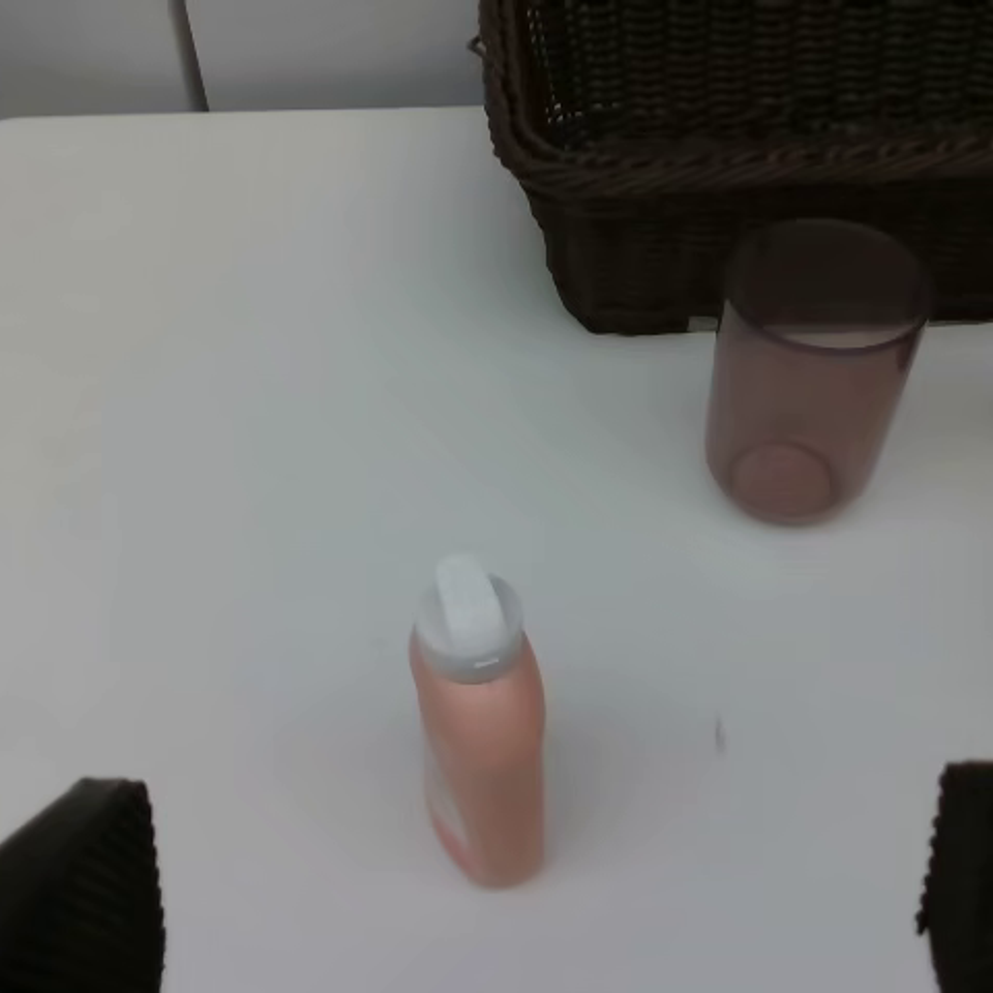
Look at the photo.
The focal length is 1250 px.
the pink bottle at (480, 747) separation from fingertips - 20 centimetres
